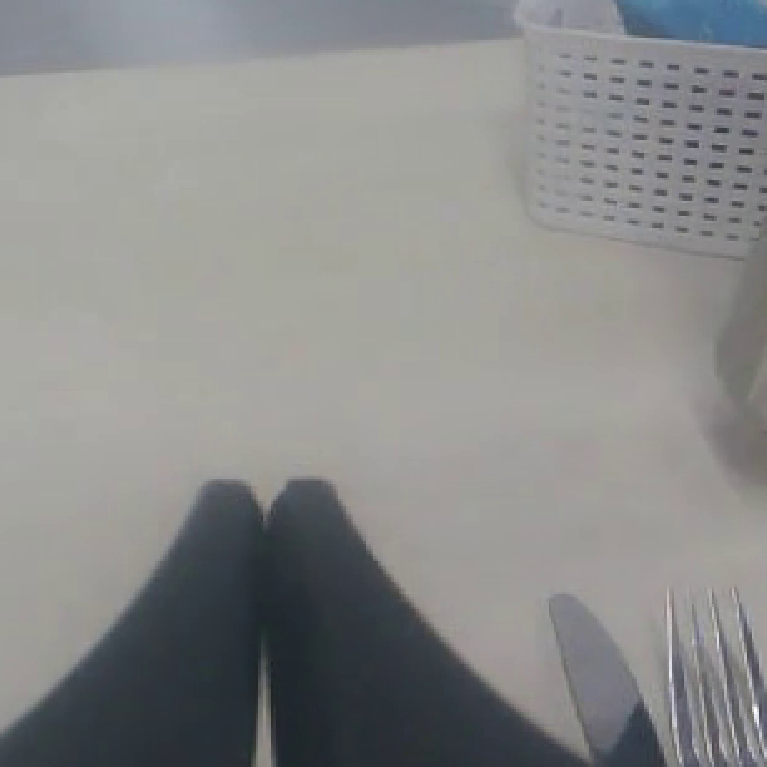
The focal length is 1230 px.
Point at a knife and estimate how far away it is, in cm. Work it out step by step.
Position in the image: (590, 667)
Edge pixels: (580, 716), (640, 696)
Size in the image = √((640 - 580)² + (716 - 696)²) = 63 px
Physical size ≈ 1.6 cm
Distance from the camera = focal length × physical size / size in the image = 1230 × 1.6 / 63 = 31.2 cm
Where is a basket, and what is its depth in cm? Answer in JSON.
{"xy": [680, 99], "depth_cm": 45.8}
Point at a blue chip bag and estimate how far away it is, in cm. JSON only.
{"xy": [730, 16], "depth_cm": 50.0}
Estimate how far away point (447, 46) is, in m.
0.695
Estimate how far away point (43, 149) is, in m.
0.609
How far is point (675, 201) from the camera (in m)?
0.487
